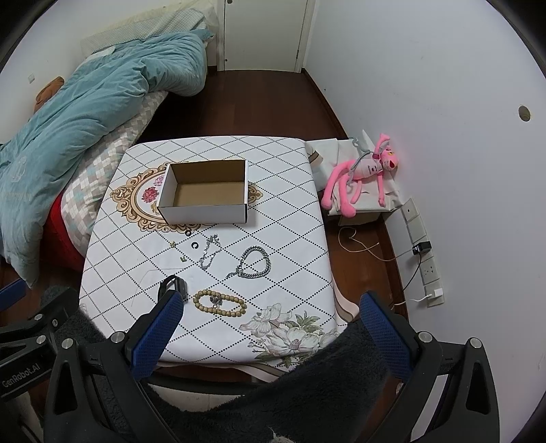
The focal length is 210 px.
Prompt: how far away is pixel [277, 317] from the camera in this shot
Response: 36.1 cm

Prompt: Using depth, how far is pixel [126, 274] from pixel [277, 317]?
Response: 32.3 cm

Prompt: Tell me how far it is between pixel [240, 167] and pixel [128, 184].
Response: 31.5 cm

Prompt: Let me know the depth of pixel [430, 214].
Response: 61.2 cm

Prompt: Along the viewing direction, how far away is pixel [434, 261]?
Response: 59.5 cm

